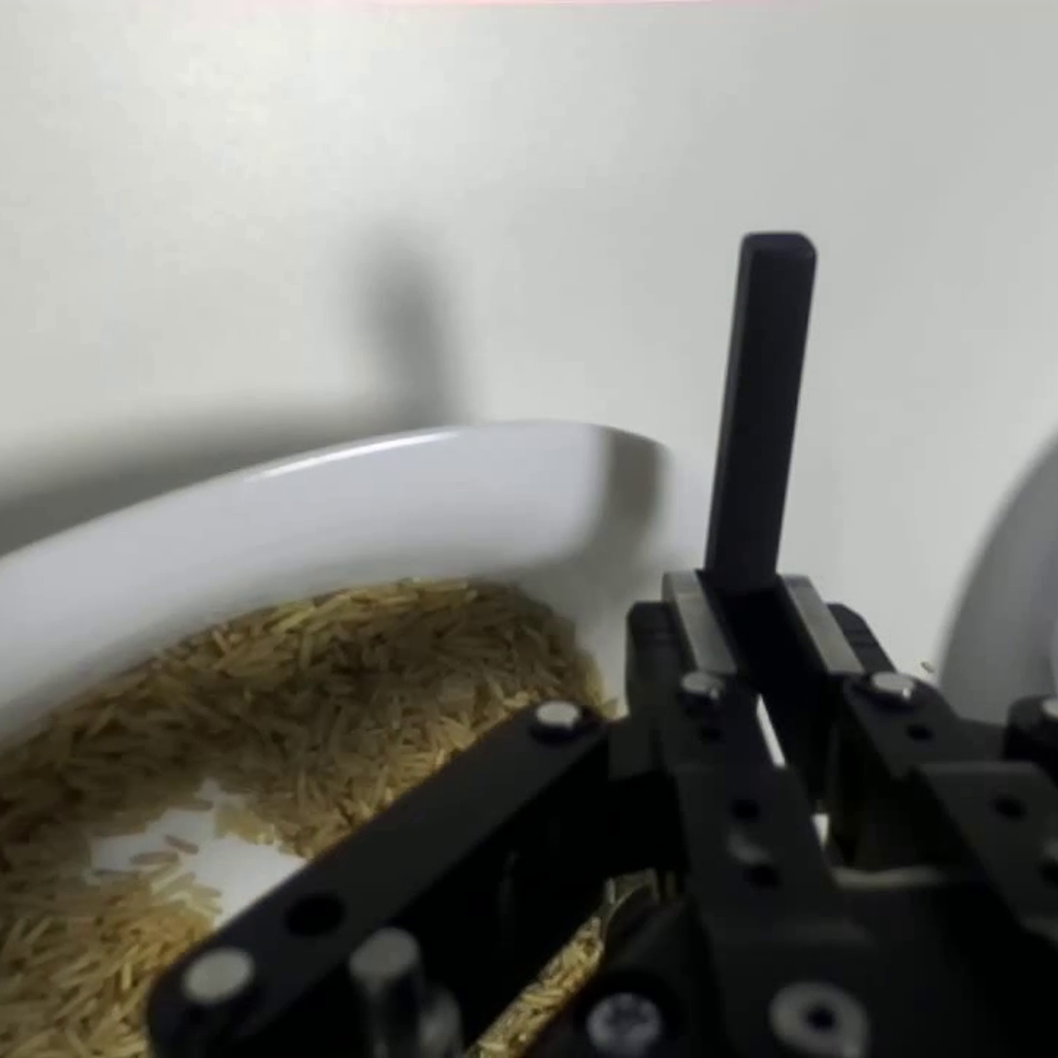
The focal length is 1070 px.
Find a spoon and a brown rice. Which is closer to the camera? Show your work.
Spoon: at (761, 397), depth ≈ 15.6 cm
Brown rice: at (328, 692), depth ≈ 18.8 cm
Compare the depths: 15.6 < 18.8
Closer to the camera: spoon
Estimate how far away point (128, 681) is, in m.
0.165
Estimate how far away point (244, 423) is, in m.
0.177
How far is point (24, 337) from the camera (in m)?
0.153
